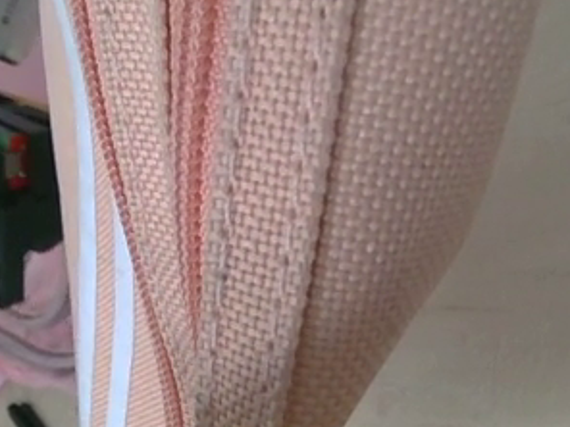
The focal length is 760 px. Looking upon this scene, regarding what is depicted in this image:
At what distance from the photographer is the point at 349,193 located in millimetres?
63

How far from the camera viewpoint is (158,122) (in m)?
0.072

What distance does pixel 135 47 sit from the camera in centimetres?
7.3

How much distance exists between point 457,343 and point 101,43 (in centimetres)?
23.6

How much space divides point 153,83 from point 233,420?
0.032 metres

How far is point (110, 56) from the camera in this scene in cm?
7.5

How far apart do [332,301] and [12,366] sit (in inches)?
17.36

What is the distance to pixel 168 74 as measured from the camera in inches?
2.78

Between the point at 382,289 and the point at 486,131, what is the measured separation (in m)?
0.016

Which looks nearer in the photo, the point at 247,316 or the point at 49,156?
the point at 247,316

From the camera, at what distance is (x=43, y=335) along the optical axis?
43.6 centimetres

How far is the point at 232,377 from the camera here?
68mm

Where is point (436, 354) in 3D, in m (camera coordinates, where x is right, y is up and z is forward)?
(0.057, -0.054, 0.291)

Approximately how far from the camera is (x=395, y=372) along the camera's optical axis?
0.301 metres

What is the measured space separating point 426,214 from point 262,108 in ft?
0.055

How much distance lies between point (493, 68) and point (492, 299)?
0.752 feet

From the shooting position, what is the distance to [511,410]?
0.270 meters

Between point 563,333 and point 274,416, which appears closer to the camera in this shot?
point 274,416

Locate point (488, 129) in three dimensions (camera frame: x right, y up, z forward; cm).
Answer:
(1.7, 0.7, 6.5)

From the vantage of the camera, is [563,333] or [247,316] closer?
[247,316]

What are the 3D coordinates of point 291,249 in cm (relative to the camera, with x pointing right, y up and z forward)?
(0.0, -0.3, 6.4)
